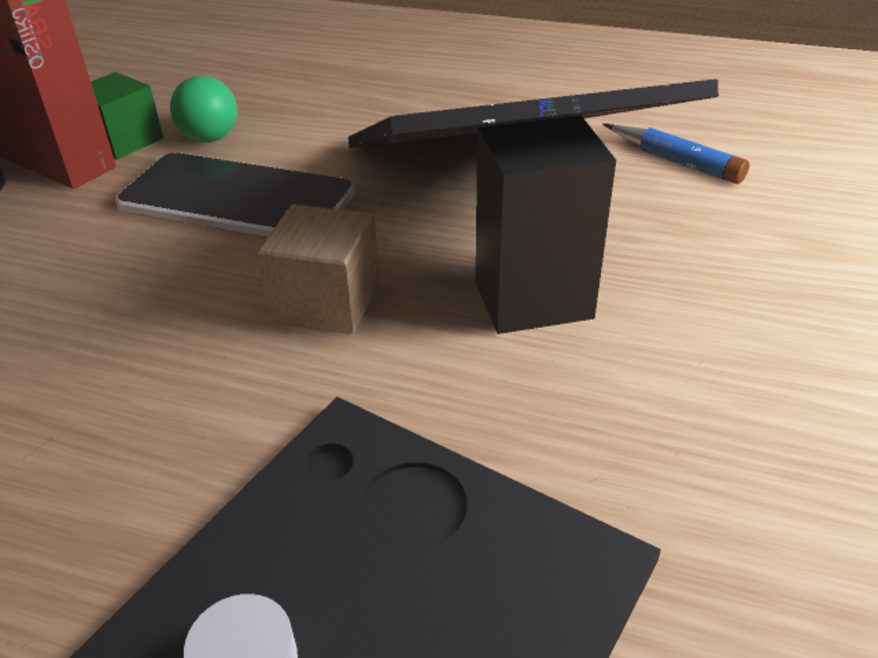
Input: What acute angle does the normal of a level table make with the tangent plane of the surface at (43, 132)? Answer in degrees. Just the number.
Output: 0
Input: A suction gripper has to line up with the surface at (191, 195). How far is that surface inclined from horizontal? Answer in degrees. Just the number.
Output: 0
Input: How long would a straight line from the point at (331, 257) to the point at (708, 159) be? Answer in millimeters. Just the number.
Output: 283
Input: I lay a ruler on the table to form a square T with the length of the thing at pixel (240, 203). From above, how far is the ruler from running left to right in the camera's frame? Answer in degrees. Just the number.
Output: 71
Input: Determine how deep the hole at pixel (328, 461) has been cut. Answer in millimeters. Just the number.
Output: 5
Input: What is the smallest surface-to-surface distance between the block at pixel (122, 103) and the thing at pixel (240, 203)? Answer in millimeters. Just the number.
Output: 34
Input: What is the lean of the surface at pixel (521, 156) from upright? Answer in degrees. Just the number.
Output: 90
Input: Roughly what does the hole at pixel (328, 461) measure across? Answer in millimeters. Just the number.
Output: 22
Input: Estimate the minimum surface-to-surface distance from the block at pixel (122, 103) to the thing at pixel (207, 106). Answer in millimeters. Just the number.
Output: 12
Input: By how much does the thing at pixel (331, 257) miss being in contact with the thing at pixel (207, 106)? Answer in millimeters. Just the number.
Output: 169
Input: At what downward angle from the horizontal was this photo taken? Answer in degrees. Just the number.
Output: 40
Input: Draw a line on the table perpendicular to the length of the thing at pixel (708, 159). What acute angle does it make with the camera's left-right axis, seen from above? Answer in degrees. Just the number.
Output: 47
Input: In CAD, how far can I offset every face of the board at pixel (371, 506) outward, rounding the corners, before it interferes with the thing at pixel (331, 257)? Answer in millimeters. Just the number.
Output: 53
